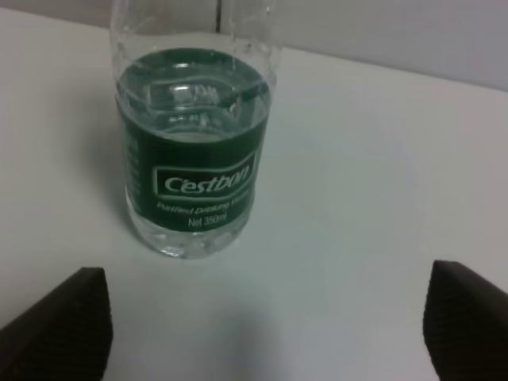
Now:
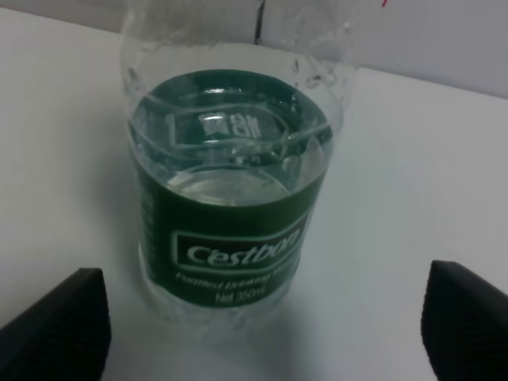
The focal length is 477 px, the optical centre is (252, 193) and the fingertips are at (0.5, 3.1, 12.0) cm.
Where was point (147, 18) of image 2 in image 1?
[130, 6]
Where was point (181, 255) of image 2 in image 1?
[160, 186]
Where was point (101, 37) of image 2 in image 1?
[88, 30]
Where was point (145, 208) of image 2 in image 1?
[132, 151]
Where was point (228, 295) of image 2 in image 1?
[198, 220]
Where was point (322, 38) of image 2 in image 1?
[251, 17]
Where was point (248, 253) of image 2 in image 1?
[211, 183]
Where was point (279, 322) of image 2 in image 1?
[240, 248]
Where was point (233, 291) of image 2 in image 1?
[201, 216]
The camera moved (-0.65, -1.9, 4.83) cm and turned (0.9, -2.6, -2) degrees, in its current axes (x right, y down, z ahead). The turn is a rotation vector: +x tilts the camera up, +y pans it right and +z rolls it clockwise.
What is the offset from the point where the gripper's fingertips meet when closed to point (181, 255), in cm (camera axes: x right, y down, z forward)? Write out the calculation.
In image 1: (160, 186)
Lens distortion: small
Corrected for the turn = (160, 186) rotated by (-0.9, 2.6, 2) degrees = (182, 191)
Disparity in y = 191 - 255 = -64 px
Pixels from centre = 191 - 193 = -2 px
Depth = (focal length * move down - pixels from centre * move ahead) / disparity = (477 * (-1.9) - (-2) * 4.83) / (-64) = (-906.3 - (-9.66)) / (-64) = -896.64 / (-64) = 14.0 cm
Right of the camera = (x - centre x) * depth / focal length = (181 - 252) * 14.0 / 477 = -2.1 cm
Down from the camera = (y - centre y) * depth / focal length = (255 - 193) * 14.0 / 477 = 1.8 cm
From the fingertips = (right, down, depth) - fingertips = (-2.1, 1.8, 14.0) - (0.5, 3.1, 12.0) = (-2.6, -1.3, 2.0) cm
Between the fingers? no
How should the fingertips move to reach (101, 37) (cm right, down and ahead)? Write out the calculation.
In image 1: (88, 30)
Lens distortion: small, but the point shifts too little to triangulate reliably
Depth by eye ~ 31.5 cm
Right of the camera = (x - centre x) * depth / focal length = (101 - 252) * 31.5 / 477 = -10.0 cm
Down from the camera = (y - centre y) * depth / focal length = (37 - 193) * 31.5 / 477 = -10.3 cm
From the fingertips = (right, down, depth) - fingertips = (-10.0, -10.3, 31.5) - (0.5, 3.1, 12.0) = (-10.5, -13.4, 19.5) cm
Between the fingers? no
